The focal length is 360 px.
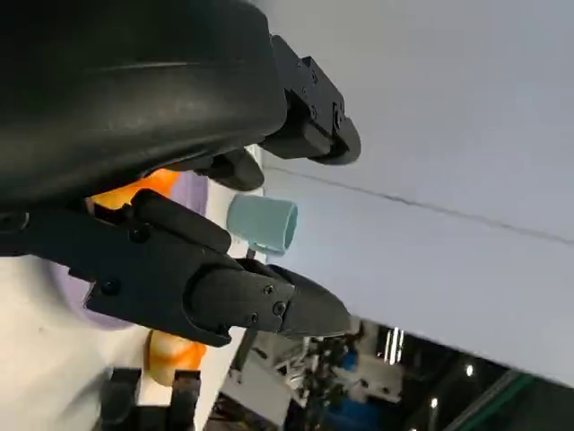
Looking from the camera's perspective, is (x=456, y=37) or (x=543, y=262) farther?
(x=543, y=262)

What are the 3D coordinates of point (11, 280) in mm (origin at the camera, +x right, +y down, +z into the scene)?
(-178, 40, 221)

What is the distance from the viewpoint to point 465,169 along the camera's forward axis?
1.585 feet

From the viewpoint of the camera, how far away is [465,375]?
3.144m

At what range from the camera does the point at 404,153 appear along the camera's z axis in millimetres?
506

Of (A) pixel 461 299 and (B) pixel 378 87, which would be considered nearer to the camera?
(B) pixel 378 87

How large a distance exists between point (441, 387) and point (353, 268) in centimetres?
325.7

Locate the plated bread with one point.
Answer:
(148,185)

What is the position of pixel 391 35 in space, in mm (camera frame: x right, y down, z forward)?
(118, -216, 416)

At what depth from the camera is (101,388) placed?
1.090 feet

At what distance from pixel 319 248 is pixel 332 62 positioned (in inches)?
14.23

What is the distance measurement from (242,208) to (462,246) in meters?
0.355

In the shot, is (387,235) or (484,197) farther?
(387,235)

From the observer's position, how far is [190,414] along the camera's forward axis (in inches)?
13.63

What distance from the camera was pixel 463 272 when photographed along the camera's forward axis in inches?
23.44

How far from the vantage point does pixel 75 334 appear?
0.937ft

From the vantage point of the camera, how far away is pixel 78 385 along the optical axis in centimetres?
30.1

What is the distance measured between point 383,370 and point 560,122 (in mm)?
3455

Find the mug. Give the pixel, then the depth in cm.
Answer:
(260, 224), 51.4 cm
